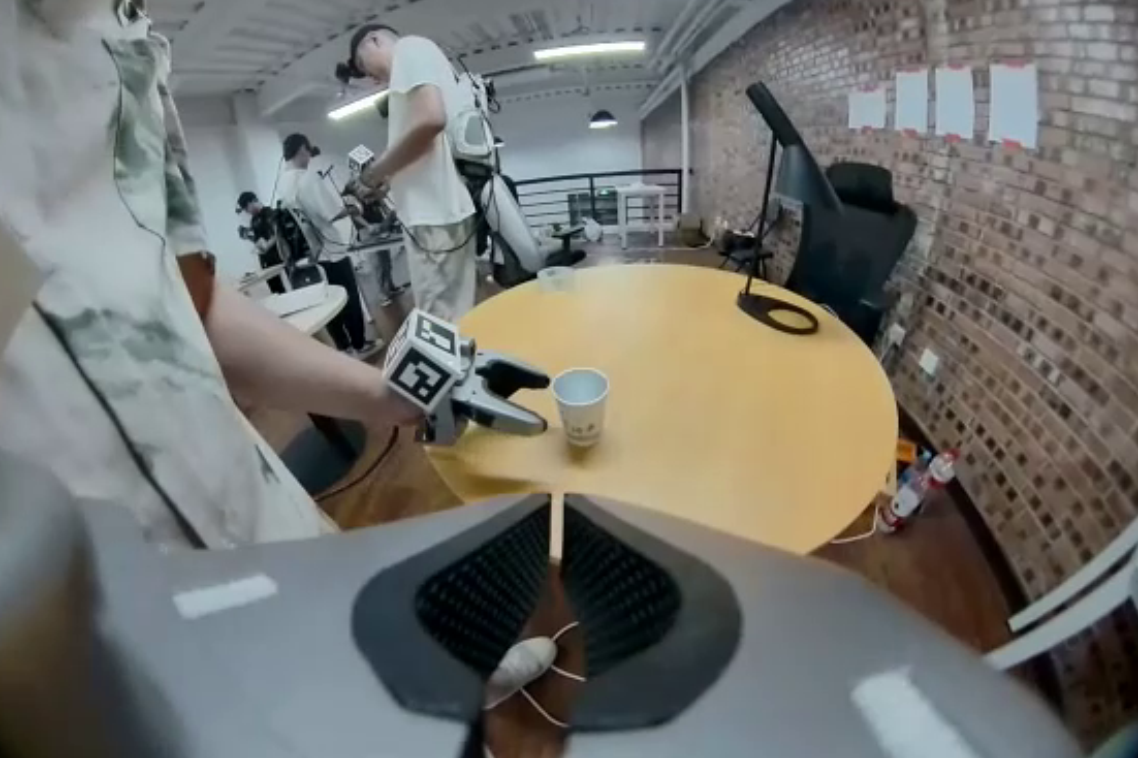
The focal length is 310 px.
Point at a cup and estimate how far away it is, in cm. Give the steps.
Location: (579, 391)
Edges: (580, 368), (580, 447)
Size in pixels = 447 - 368 = 79 px
Real size: about 10.4 cm
Distance = focal length * real size / size in pixels = 310 * 10.4 / 79 = 40.8 cm
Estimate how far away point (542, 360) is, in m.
0.599
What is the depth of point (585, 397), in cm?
41.3
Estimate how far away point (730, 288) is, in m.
0.821
